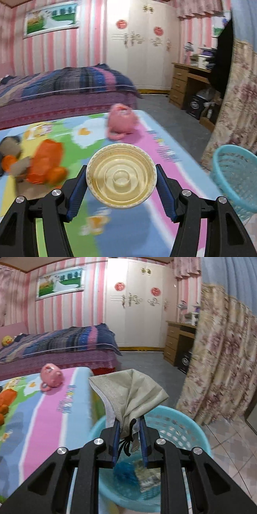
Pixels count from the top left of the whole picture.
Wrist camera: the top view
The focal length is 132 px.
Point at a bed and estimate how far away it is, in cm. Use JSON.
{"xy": [53, 95], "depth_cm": 93.2}
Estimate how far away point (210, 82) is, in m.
1.14
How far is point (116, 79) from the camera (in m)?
1.05
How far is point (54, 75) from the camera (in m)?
1.25
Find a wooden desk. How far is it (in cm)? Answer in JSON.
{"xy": [184, 84], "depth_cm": 175.1}
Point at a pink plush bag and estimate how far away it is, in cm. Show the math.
Position in the image: (121, 123)
Edge pixels: (123, 104), (123, 138)
Span in pixels = 138 - 104 = 34 px
Actual span ≈ 9.3 cm
Depth = focal length × actual span / span in pixels = 132 × 9.3 / 34 = 36.1 cm
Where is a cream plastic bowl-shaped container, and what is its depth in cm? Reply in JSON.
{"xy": [121, 175], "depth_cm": 11.2}
